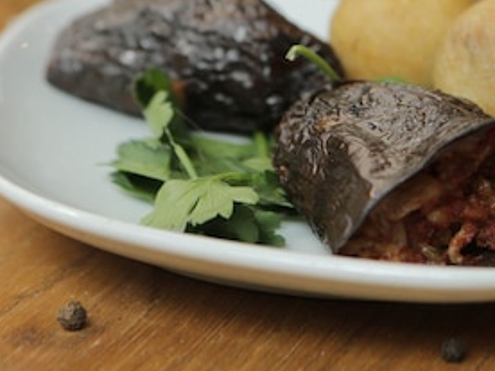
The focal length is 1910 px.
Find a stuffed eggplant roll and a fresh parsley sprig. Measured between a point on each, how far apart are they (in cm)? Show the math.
Stuffed eggplant roll: pixel (434, 178), depth ≈ 51.2 cm
Fresh parsley sprig: pixel (199, 174), depth ≈ 55.0 cm
Difference in the image plane ≈ 6.8 cm
Depth difference = 55.0 − 51.2 = 3.8 cm
Total distance = √(difference in the image plane² + depth difference²) = √(6.8² + 3.8²) = 7.8 cm
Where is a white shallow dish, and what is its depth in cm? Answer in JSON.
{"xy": [103, 215], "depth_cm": 52.6}
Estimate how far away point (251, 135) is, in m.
0.584
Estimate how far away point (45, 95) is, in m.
0.589
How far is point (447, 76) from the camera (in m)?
0.561
